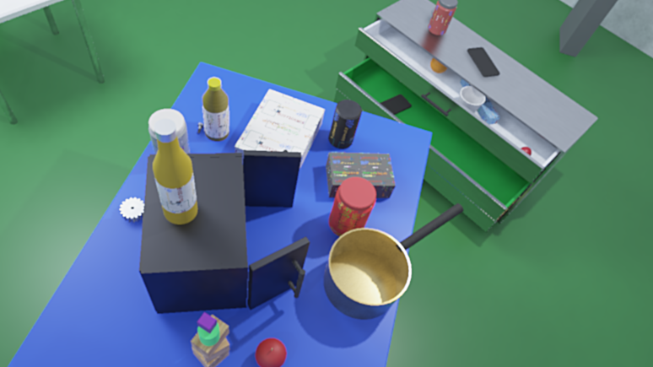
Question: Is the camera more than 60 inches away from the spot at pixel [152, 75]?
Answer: yes

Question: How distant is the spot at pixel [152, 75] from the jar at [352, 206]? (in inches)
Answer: 59.2 inches

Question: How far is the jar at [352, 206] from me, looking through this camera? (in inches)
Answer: 40.1 inches

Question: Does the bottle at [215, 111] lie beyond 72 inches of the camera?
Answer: no

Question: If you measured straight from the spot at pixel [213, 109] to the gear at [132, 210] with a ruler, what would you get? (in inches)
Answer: 11.4 inches

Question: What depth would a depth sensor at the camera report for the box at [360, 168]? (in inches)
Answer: 46.4 inches

